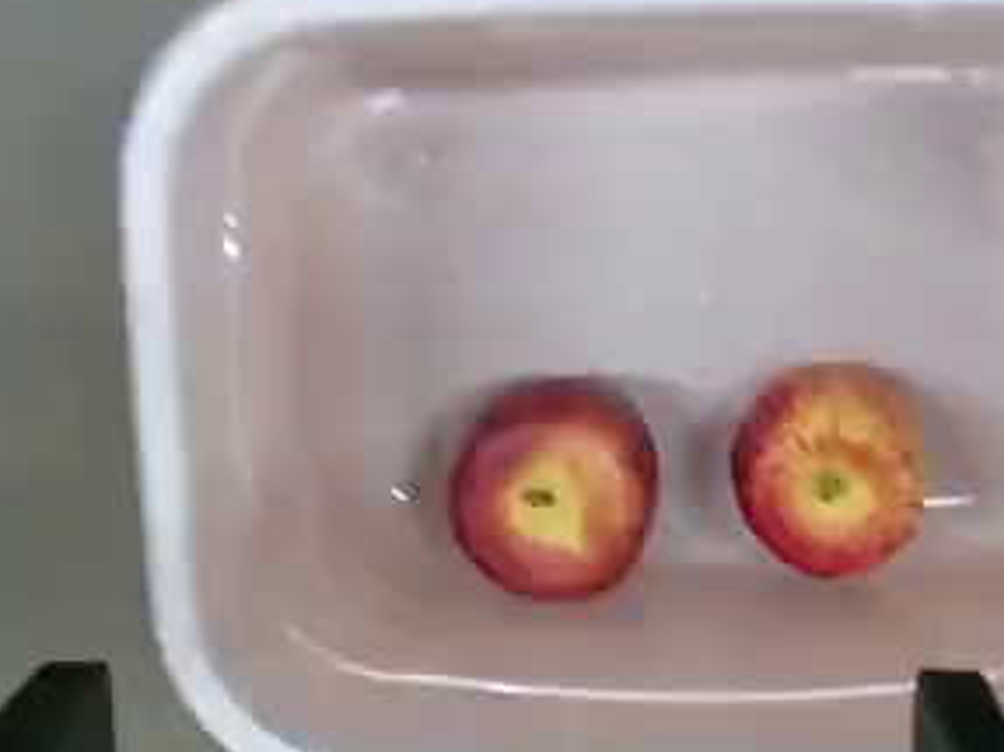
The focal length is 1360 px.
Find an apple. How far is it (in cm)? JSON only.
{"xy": [554, 487], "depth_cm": 45.5}
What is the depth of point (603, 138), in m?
0.502
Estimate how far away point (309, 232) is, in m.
0.498
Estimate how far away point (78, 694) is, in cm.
13.0
